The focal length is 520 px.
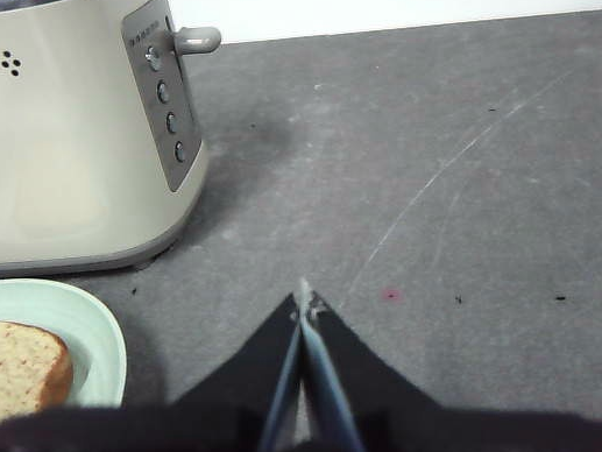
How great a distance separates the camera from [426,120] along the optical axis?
1.539 ft

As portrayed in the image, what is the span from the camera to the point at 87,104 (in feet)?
0.897

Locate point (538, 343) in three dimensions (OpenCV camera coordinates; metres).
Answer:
(0.116, 0.057, 0.260)

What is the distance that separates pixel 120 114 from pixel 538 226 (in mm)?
260

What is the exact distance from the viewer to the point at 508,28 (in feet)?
2.115

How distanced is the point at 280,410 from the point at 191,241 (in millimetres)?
280

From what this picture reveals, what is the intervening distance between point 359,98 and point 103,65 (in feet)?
1.013

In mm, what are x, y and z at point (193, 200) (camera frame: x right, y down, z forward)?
(-75, -18, 366)

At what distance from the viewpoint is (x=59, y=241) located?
318mm

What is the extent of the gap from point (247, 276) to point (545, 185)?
21.5 centimetres

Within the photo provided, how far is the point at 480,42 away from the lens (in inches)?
24.26

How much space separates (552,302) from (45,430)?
0.906 ft

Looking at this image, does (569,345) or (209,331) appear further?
(209,331)

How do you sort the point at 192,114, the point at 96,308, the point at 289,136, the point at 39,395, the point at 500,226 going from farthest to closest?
1. the point at 289,136
2. the point at 192,114
3. the point at 500,226
4. the point at 96,308
5. the point at 39,395

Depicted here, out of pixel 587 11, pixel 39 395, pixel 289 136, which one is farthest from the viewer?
pixel 587 11

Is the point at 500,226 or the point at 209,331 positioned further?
the point at 500,226

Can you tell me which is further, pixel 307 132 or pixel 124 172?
pixel 307 132

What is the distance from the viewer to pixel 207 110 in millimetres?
551

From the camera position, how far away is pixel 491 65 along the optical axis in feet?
1.818

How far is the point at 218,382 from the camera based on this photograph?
0.087m

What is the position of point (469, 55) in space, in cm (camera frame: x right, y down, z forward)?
(19.1, -19.3, 58.8)

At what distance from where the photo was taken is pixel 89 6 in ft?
0.841

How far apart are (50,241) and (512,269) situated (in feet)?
0.895
